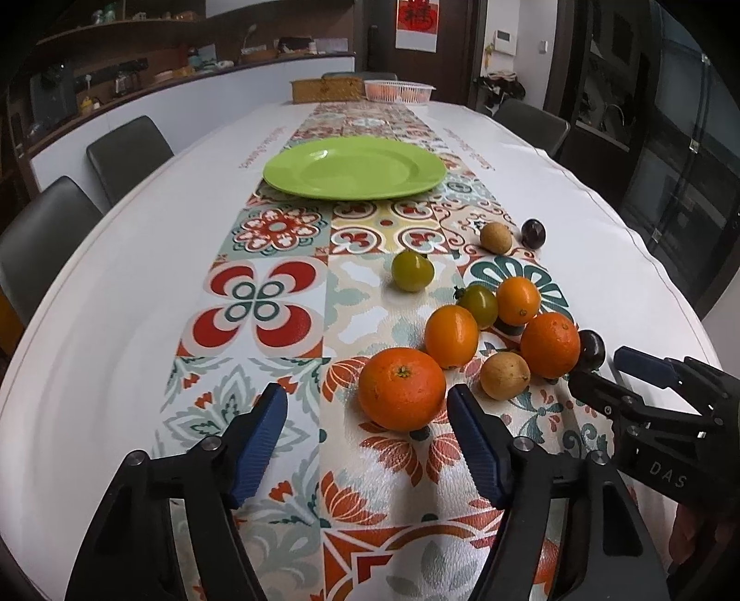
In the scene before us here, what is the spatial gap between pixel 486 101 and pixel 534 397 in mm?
2390

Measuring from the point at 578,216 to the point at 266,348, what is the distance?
42.8 cm

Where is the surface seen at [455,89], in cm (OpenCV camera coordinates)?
(75.8, -190.9, 177.6)

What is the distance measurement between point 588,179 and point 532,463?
2.556m

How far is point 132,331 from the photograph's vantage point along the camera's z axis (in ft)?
0.544

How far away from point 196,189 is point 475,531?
0.462 meters

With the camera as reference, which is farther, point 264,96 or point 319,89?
point 264,96

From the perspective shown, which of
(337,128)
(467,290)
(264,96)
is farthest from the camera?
(264,96)

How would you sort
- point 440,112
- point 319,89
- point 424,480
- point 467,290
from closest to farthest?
point 424,480, point 467,290, point 440,112, point 319,89

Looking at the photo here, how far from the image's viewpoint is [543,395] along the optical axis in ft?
0.471

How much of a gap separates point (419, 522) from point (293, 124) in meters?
0.729

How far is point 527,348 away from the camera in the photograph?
0.478ft

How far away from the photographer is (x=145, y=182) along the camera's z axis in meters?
0.377

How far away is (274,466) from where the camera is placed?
0.391 feet

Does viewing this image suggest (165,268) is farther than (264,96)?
No

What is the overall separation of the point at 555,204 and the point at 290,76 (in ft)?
6.337

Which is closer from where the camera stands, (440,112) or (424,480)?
(424,480)

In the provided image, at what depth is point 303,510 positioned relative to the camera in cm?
10.6

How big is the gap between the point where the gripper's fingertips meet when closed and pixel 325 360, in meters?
0.038

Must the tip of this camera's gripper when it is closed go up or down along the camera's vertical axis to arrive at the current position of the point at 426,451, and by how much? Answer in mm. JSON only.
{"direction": "down", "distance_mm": 33}

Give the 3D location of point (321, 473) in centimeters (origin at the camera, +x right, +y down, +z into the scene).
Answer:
(-2.1, 7.5, 11.8)

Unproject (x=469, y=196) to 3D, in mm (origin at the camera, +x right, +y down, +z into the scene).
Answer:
(121, -139, 301)

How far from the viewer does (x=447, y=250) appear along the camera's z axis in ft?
0.750

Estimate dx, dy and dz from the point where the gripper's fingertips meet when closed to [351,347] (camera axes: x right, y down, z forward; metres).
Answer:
(-0.009, -0.015, 0.035)

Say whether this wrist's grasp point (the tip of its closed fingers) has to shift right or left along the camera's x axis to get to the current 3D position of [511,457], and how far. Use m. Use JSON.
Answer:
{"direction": "right", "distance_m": 0.043}

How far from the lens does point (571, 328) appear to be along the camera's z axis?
0.137 m

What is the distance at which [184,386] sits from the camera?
14.3cm
